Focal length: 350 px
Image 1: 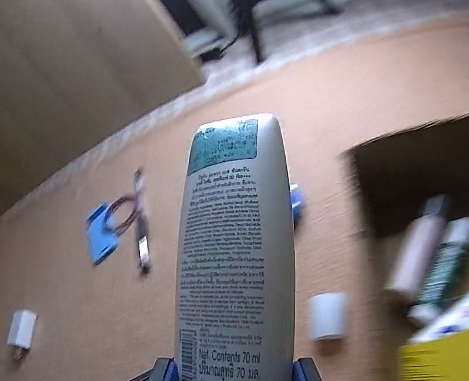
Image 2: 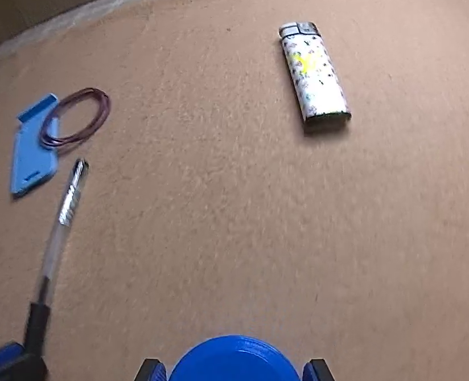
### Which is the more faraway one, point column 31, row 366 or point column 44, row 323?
point column 44, row 323

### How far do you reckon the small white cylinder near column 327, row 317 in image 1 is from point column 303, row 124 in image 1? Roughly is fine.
19 cm

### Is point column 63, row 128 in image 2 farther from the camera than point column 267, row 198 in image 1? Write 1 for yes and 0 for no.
1

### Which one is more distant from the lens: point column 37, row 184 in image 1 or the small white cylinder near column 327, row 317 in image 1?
point column 37, row 184 in image 1

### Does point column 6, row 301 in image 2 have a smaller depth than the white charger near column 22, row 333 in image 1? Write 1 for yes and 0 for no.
1

